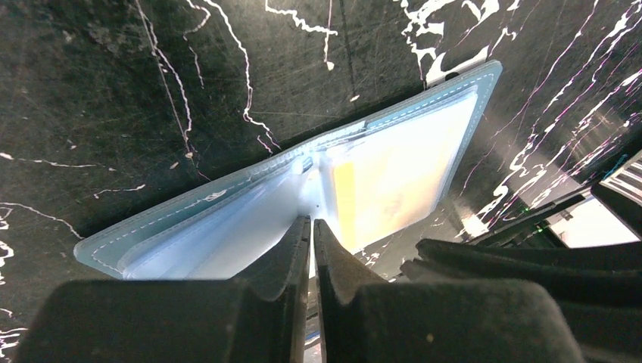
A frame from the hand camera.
[request] Tell me the along-axis distance from the gripper's tips to the orange-yellow card located at (390,171). In cm, please.
[reply] 1.8
[request] gripper axis vs the orange-yellow card located at (390,171): inside 2 cm? Yes or no?
[reply] No.
